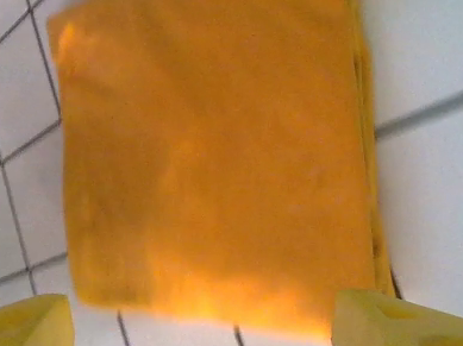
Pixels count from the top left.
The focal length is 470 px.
1. Please tell me the depth of the orange cloth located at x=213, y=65 as seen from the camera.
The camera is 24.4 cm from the orange cloth.
2. am I lined up on the orange cloth to within 2 cm
yep
